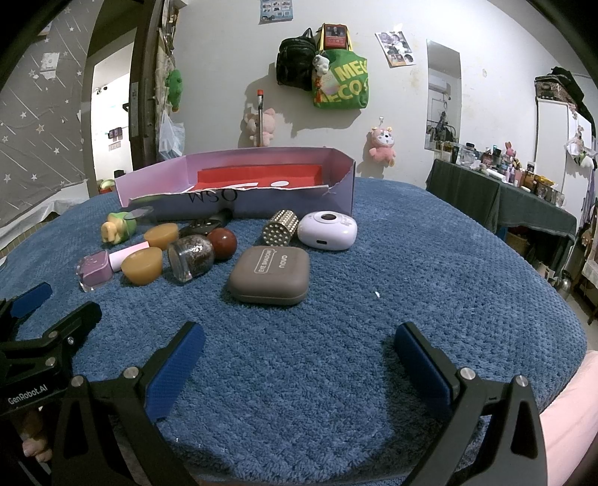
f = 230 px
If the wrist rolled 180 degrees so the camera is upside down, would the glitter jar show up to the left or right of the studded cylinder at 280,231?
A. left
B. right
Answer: B. right
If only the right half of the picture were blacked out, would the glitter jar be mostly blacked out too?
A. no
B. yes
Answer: A. no
